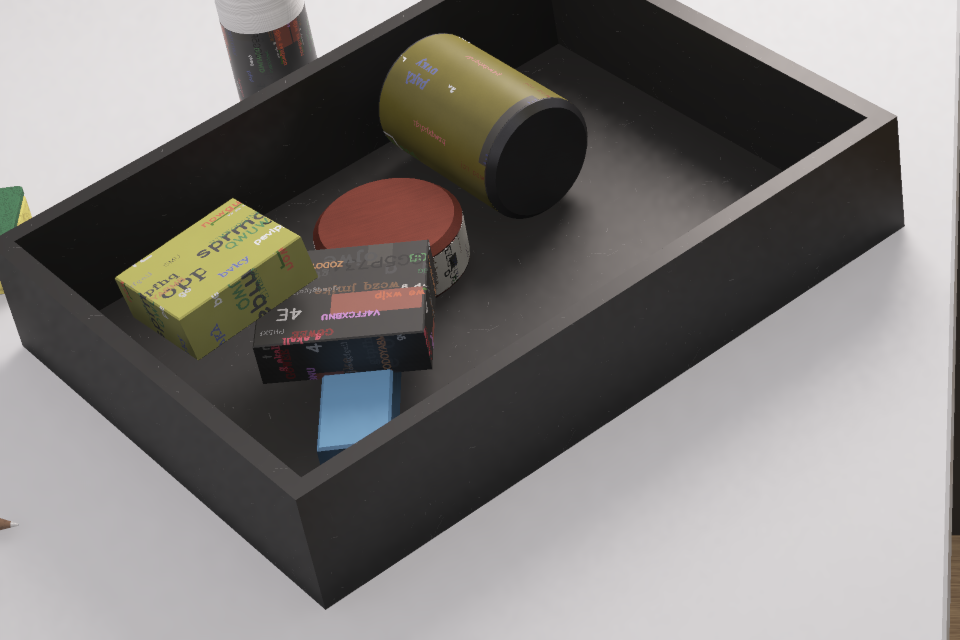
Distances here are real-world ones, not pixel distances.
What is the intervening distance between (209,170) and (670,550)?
38.7 centimetres

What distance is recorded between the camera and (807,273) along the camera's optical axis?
1.43m

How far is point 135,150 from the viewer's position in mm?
1642

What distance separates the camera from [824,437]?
1.35m

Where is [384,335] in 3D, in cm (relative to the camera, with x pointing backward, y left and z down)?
(-138.2, 5.0, 0.8)

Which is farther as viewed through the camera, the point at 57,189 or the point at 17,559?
the point at 57,189

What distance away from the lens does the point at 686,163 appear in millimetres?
1539

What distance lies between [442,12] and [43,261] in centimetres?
28.7

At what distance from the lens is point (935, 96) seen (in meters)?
1.56

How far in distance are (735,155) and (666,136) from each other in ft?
0.15

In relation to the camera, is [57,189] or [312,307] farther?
[57,189]

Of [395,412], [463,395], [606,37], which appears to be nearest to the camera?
[463,395]

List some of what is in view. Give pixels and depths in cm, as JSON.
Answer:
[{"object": "can", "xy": [483, 125], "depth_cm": 148.4}]

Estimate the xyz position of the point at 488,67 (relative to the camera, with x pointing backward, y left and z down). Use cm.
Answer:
(-151.7, -0.5, -14.4)

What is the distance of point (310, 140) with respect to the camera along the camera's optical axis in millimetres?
1562

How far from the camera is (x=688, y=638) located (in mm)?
1257

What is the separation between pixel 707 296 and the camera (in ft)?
4.55

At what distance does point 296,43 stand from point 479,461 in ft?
1.22
